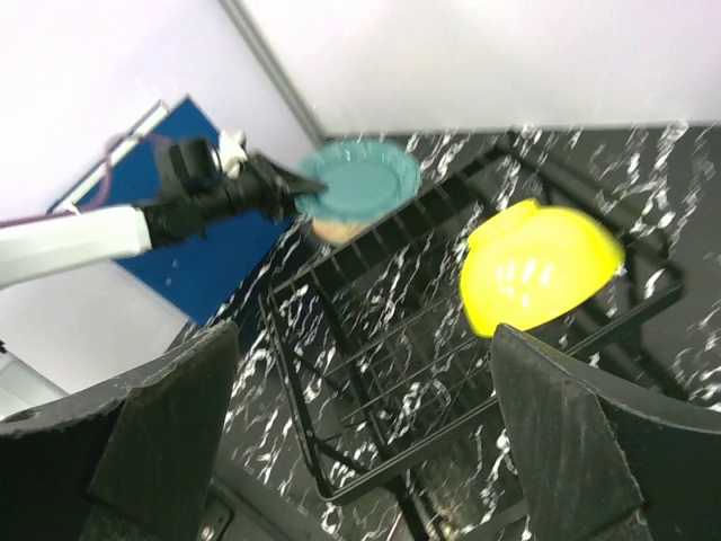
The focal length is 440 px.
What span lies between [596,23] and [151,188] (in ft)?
2.280

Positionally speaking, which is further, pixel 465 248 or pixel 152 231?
pixel 465 248

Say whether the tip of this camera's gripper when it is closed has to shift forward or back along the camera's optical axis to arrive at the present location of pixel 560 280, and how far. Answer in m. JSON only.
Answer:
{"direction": "forward", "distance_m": 0.112}

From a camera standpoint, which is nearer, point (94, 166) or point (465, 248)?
point (465, 248)

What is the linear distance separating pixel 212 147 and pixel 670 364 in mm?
606

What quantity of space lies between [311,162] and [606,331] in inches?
22.06

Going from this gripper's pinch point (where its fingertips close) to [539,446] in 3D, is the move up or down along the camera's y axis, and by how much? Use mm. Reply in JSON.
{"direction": "down", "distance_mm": 23}

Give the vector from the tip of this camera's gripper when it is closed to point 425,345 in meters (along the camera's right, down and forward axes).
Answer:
(0.084, 0.076, 0.455)

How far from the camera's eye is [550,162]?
701mm

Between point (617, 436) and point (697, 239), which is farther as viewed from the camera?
point (697, 239)

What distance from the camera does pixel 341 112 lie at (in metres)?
0.987

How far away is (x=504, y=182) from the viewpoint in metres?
0.723

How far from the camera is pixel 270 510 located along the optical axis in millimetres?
564

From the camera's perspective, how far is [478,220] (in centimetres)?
69.8

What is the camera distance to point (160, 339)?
0.871 metres

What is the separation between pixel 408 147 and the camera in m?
0.908

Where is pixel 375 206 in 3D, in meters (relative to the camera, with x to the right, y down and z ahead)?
(0.017, -0.105, 0.680)

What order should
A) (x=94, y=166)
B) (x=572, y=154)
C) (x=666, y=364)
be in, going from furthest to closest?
1. (x=94, y=166)
2. (x=572, y=154)
3. (x=666, y=364)

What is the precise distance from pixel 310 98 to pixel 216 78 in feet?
0.706

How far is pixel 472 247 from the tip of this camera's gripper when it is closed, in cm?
18.2

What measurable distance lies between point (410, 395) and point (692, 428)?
0.525m

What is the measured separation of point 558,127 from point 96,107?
774mm

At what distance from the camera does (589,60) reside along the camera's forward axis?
62.6 cm

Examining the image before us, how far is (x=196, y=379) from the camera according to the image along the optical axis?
4.47 inches

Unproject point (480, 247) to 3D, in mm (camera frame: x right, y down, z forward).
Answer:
(78, -19, 299)

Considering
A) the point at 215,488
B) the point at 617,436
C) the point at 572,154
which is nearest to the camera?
the point at 617,436

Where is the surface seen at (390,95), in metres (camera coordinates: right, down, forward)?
(0.050, -0.357, 0.871)
